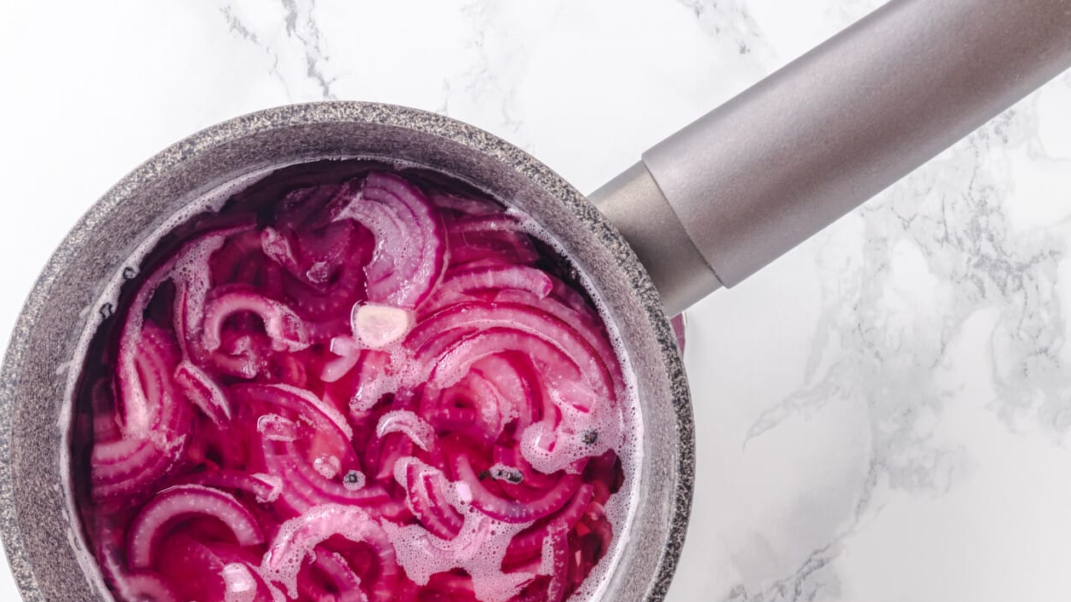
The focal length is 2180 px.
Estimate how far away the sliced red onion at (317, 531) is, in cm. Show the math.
Edges: (262, 568), (379, 523)
Actual size ≈ 3.7 cm
Apparent size = sqrt((379 - 262)^2 + (568 - 523)^2) = 125 px
Depth = focal length * actual size / apparent size = 2180 * 3.7 / 125 = 64.5 cm
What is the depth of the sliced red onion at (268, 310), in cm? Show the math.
Edges: (202, 333), (309, 331)
Actual size ≈ 3.1 cm
Apparent size = sqrt((309 - 202)^2 + (333 - 331)^2) = 107 px
Depth = focal length * actual size / apparent size = 2180 * 3.1 / 107 = 63.2 cm
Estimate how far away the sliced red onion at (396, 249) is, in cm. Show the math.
Edges: (368, 175), (419, 305)
Actual size ≈ 4.1 cm
Apparent size = sqrt((419 - 368)^2 + (305 - 175)^2) = 140 px
Depth = focal length * actual size / apparent size = 2180 * 4.1 / 140 = 63.8 cm
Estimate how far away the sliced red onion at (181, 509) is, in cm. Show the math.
Edges: (127, 551), (257, 524)
Actual size ≈ 3.9 cm
Apparent size = sqrt((257 - 127)^2 + (551 - 524)^2) = 133 px
Depth = focal length * actual size / apparent size = 2180 * 3.9 / 133 = 63.9 cm
